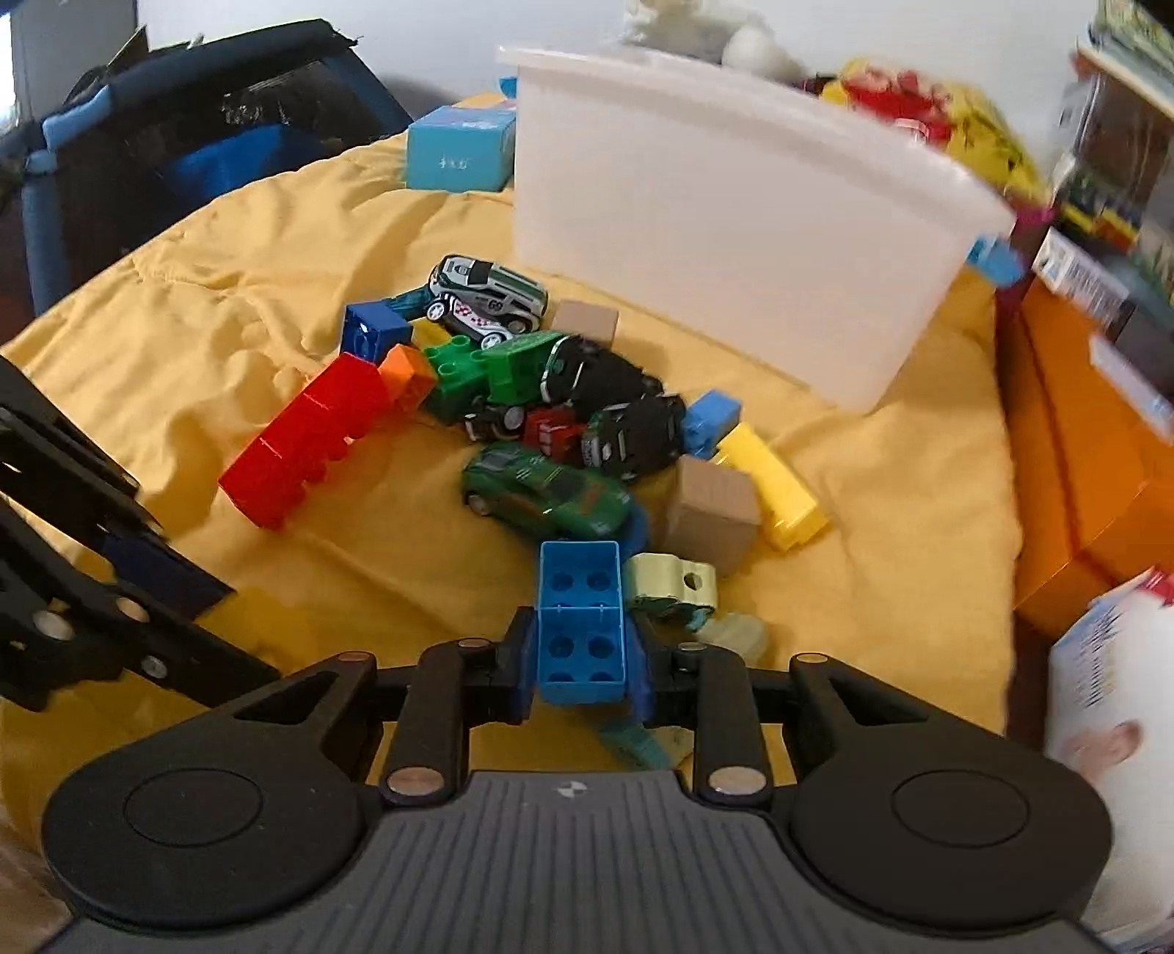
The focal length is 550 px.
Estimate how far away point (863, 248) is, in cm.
20.4
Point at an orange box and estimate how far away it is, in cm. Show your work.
Pixel: (405, 369)
Opposite edges: (386, 385), (433, 370)
Size in the image = √((433 − 386)² + (385 − 370)²) = 49 px
Physical size ≈ 2.0 cm
Depth = focal length × physical size / size in the image = 550 × 2.0 / 49 = 22.4 cm
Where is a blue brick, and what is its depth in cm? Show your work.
Pixel: (715, 412)
Opposite edges: (687, 408), (724, 436)
Size in the image = √((724 − 687)² + (436 − 408)²) = 46 px
Physical size ≈ 1.9 cm
Depth = focal length × physical size / size in the image = 550 × 1.9 / 46 = 22.7 cm
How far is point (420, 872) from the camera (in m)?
0.040
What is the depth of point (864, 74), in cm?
36.2
